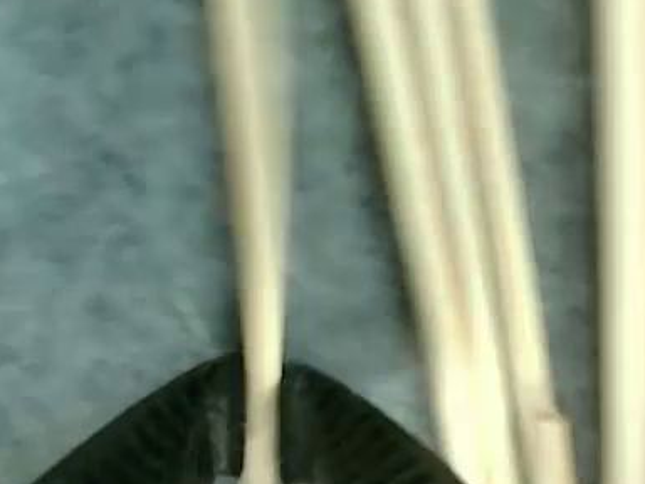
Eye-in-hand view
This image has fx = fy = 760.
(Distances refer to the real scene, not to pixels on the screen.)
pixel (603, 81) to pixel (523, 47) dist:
1.2 cm
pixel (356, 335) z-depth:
11.3 cm
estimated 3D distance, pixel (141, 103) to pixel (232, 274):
2.7 cm
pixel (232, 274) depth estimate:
10.9 cm
